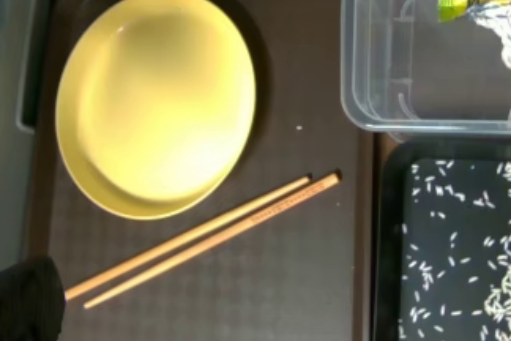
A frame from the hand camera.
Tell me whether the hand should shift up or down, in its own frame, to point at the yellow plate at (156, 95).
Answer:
down
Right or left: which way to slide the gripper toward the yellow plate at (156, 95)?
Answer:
left
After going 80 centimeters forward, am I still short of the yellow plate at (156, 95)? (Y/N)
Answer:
N
